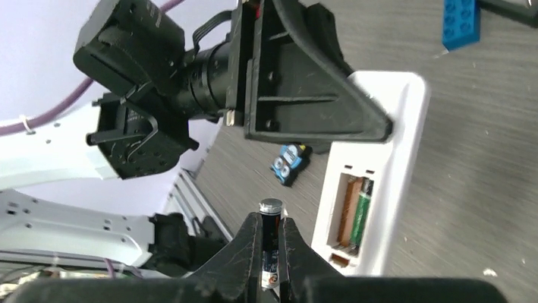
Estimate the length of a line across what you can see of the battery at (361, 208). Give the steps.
Physical span ≈ 4.1 cm
Opposite edges: (353, 248), (368, 179)
Apparent span = √((368 − 353)² + (248 − 179)²) = 71 px
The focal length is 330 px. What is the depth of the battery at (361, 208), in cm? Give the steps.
Depth = focal length × physical span ÷ apparent span = 330 × 4.1 ÷ 71 = 19.1 cm
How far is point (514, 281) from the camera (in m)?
0.27
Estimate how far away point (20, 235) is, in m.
0.38
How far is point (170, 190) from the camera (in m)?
0.84
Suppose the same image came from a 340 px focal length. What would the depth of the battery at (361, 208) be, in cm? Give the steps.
Depth = focal length × physical span ÷ apparent span = 340 × 4.1 ÷ 71 = 19.6 cm
